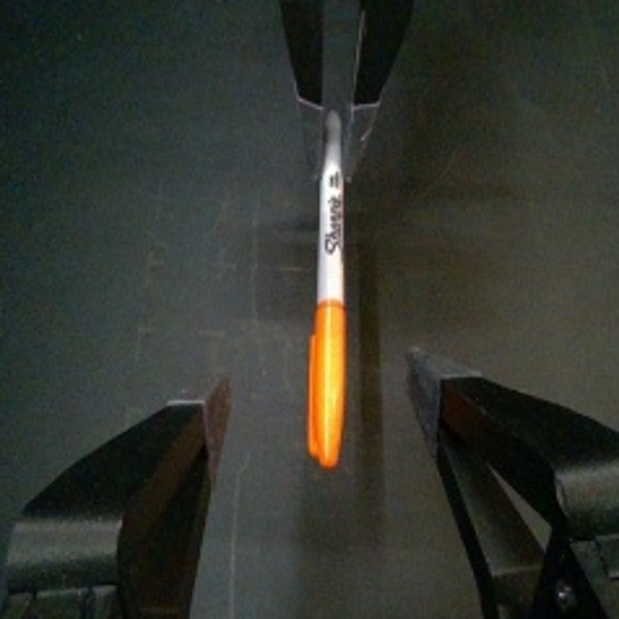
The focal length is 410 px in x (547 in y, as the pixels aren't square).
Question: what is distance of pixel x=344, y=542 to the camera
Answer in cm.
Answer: 22.9 cm

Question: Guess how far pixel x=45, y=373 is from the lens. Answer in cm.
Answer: 26.1 cm

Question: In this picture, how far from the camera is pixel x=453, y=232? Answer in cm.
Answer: 28.5 cm

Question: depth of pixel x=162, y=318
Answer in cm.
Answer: 27.0 cm

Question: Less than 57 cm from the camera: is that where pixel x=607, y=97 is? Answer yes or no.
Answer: yes

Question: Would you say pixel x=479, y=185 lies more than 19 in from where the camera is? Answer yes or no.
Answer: no

